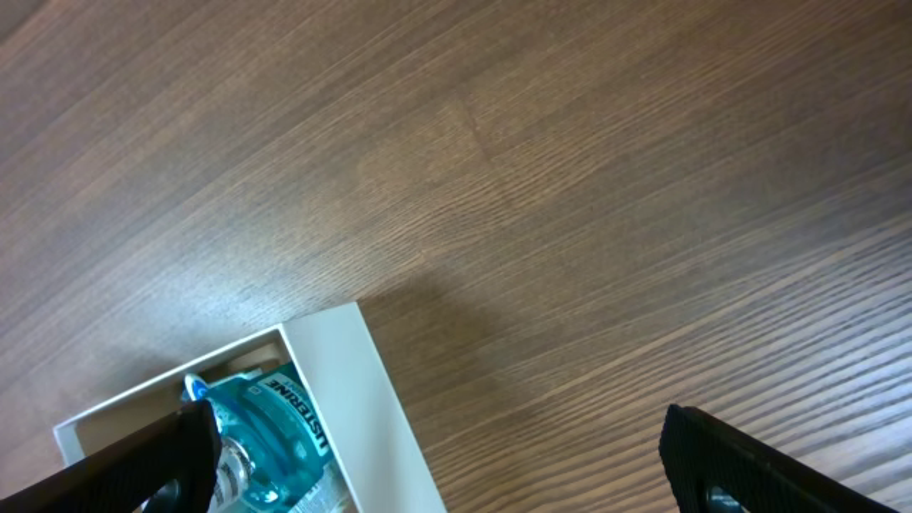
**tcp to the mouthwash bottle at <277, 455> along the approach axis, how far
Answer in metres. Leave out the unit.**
0.096

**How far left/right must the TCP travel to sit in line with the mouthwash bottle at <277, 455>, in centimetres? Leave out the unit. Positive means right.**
-8.9

